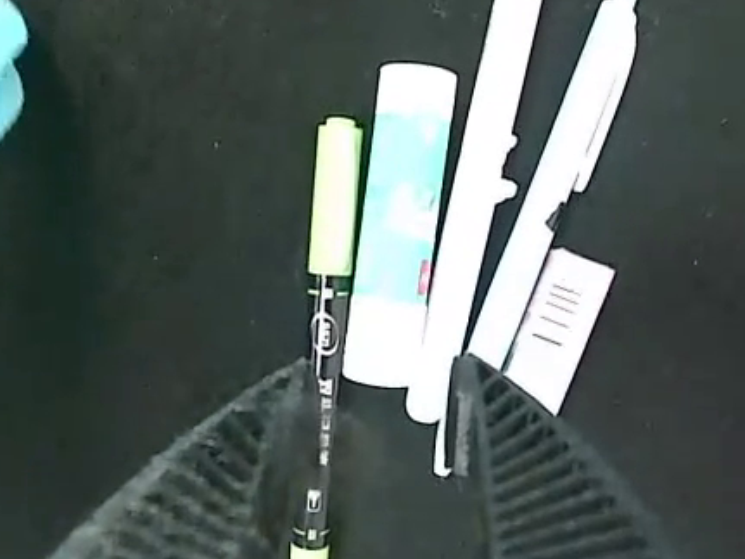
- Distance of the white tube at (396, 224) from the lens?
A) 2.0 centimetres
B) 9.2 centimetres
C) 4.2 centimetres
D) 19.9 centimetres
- D
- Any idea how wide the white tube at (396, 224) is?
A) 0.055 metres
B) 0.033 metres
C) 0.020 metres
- C
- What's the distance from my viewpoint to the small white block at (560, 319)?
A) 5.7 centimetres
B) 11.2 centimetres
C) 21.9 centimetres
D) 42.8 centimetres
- C
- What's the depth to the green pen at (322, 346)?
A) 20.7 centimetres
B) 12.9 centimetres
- A
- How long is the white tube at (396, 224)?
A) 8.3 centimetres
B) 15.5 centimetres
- A
